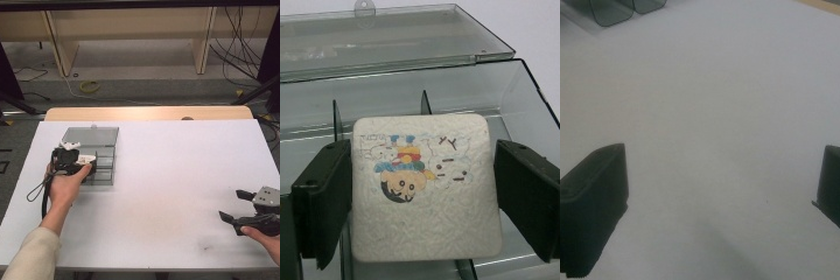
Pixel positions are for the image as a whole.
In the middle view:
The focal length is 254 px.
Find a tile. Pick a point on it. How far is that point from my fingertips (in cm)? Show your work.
Where the fingertips would meet: at (424, 156), depth ~ 11.4 cm
Tile: at (426, 187), depth ~ 8.9 cm
Forward = object depth - fingertip depth = 8.9 - 11.4 = -2.5 cm
Right of the fingertips ~ -0.1 cm
Down from the fingertips ~ 0.9 cm
Straight-line distance = sqrt(forward**2 + right**2 + down**2) = sqrt((-2.5)**2 + (-0.1)**2 + 0.9**2) = 2.7 cm
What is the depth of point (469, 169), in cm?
9.1
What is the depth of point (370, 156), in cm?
9.2
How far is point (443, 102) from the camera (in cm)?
18.2
